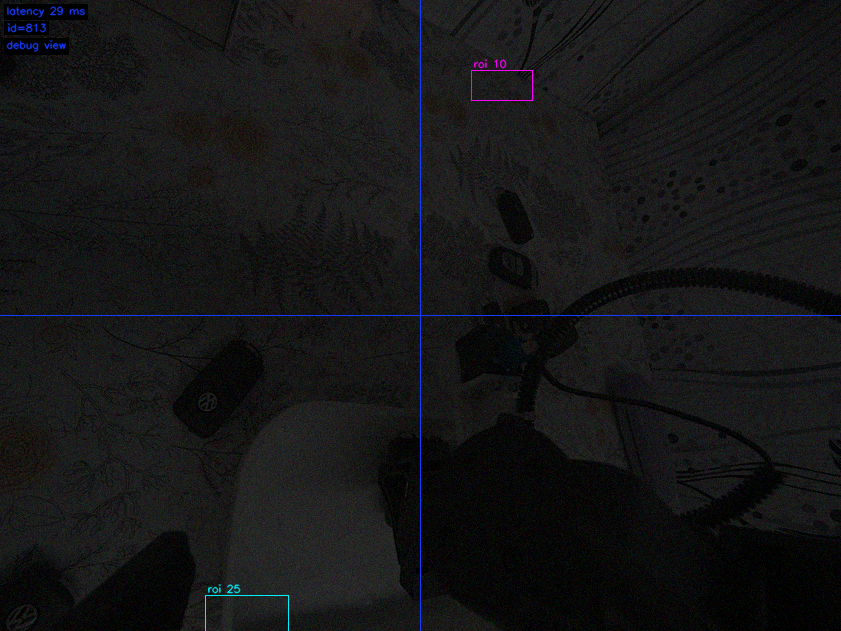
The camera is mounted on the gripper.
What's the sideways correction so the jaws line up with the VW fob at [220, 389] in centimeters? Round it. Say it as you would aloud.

Left: ten centimetres.

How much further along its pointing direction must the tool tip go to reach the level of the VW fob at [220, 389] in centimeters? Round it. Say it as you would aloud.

Sixteen centimetres.

